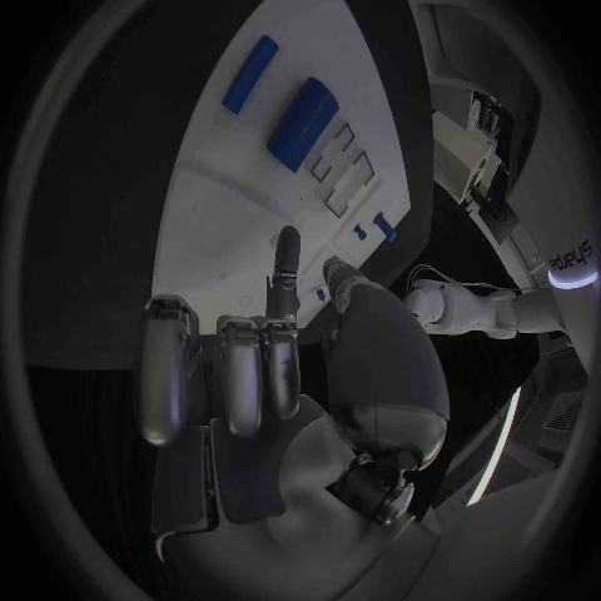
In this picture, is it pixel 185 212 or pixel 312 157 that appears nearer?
pixel 185 212

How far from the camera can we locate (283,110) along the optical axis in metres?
0.107

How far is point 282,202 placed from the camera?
0.568 ft

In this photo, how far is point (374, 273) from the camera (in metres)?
0.463

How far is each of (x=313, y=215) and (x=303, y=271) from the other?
8.8 cm

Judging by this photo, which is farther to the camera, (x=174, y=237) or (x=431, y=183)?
(x=431, y=183)

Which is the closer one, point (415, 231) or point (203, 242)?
point (203, 242)

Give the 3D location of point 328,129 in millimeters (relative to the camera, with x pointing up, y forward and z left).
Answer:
(136, 133, -32)

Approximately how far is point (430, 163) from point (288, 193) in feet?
1.023

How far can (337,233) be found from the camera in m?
0.253

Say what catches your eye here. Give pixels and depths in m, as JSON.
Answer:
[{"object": "board", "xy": [239, 213], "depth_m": 0.146}, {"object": "blue cylinder", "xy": [301, 123], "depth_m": 0.100}]

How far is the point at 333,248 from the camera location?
27.5 centimetres

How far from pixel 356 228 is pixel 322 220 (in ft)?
0.227

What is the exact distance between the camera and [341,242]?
26.7cm

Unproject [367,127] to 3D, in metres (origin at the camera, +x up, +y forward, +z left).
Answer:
(0.158, 0.143, -0.080)

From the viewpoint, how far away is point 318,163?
0.146 metres

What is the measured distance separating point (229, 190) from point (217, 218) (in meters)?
0.024

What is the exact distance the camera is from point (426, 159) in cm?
22.1
